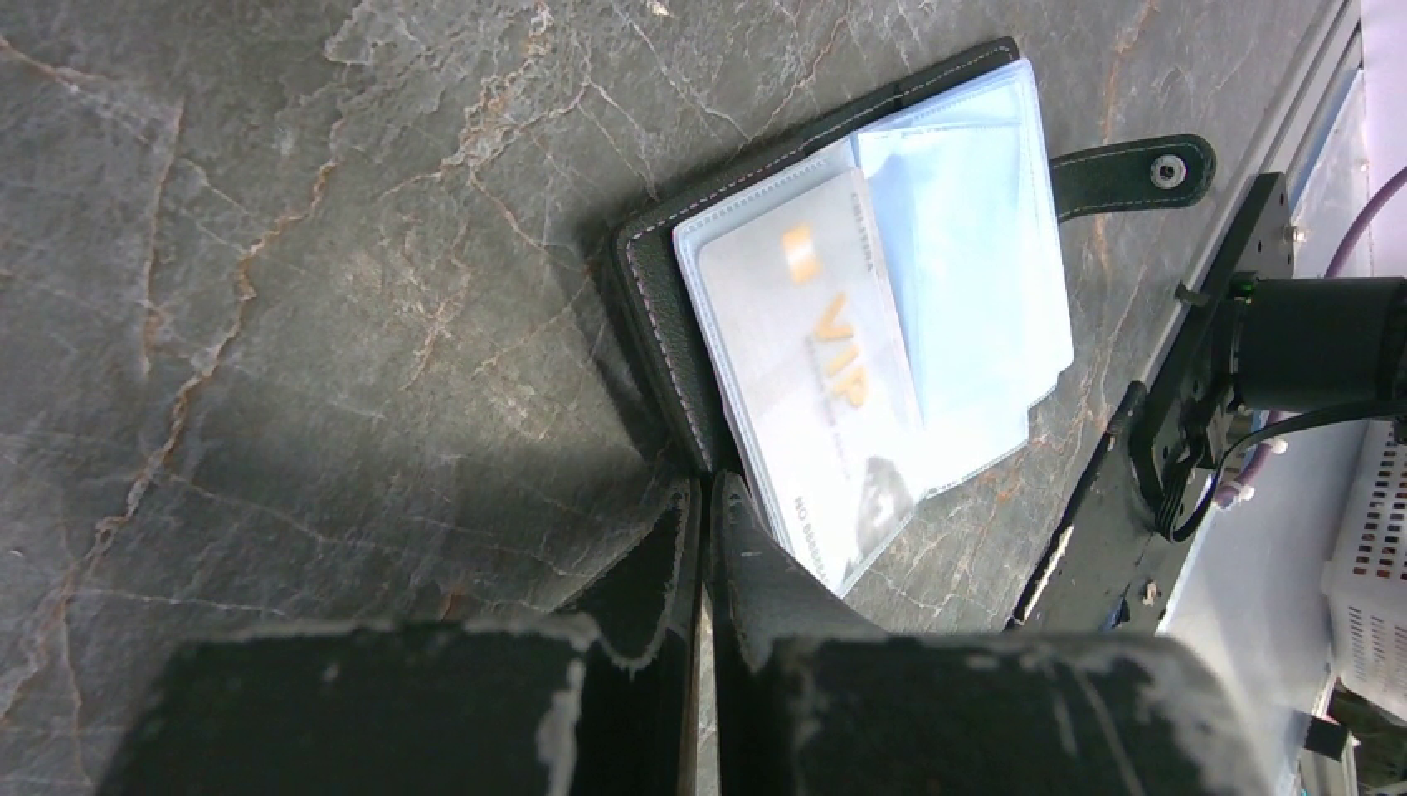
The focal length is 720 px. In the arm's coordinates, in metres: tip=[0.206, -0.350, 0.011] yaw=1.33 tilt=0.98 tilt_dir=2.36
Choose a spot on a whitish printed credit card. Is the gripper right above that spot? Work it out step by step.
Whitish printed credit card: at (803, 319)
Going straight down, the gripper lands at: (689, 485)
Offset right in the picture ~ 0.025 m
Offset up in the picture ~ 0.035 m
Picture right, in the arm's axes = (cos(yaw), sin(yaw)) = (cos(1.33), sin(1.33)) = (0.238, 0.971)
Picture up, in the arm's axes = (-sin(yaw), cos(yaw)) = (-0.971, 0.238)
Move = offset right * picture right + offset up * picture up = 0.025 * (0.238, 0.971) + 0.035 * (-0.971, 0.238) = (-0.028, 0.033) m
New position = tip + move = (0.206, -0.350) + (-0.028, 0.033) = (0.178, -0.317) m
Length of the move = sqrt((-0.028)**2 + 0.033**2) = 0.043 m
Lined up (within 0.02 m)? 0.043 >= 0.02, so no
